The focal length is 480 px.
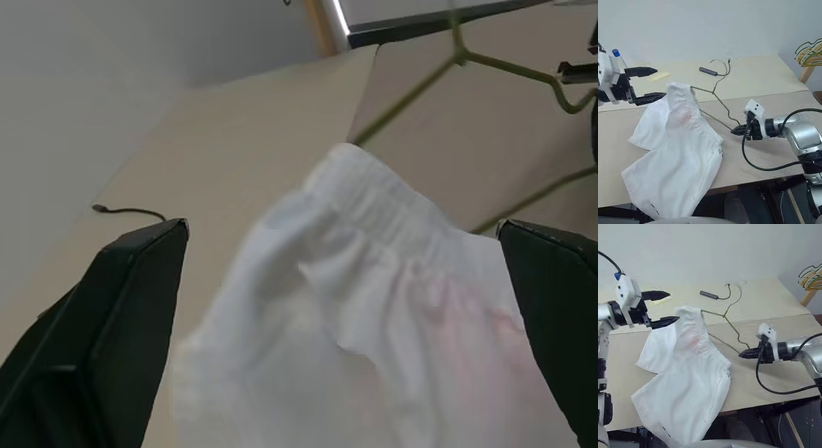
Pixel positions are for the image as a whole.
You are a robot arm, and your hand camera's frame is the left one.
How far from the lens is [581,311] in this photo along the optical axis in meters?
0.077

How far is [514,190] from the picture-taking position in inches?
15.46

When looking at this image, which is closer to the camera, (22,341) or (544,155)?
(22,341)

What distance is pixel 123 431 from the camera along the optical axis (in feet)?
0.231

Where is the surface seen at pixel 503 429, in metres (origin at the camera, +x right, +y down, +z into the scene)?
(0.105, 0.106, 0.243)

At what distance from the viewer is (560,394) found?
83 mm

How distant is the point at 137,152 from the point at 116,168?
5.6 centimetres

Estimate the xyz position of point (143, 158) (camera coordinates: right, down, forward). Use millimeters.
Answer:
(-246, -103, 744)

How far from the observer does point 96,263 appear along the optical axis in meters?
0.075

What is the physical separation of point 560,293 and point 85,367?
0.077m

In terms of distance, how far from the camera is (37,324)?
6.6 cm

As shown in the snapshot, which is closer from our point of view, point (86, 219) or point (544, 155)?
point (544, 155)

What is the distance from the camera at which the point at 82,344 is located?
62 mm

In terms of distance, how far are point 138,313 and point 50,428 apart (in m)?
0.019

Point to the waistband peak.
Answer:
(383, 211)

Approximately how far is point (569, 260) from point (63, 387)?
3.17 inches

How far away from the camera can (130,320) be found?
0.233ft

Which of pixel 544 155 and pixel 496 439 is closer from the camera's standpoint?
pixel 496 439
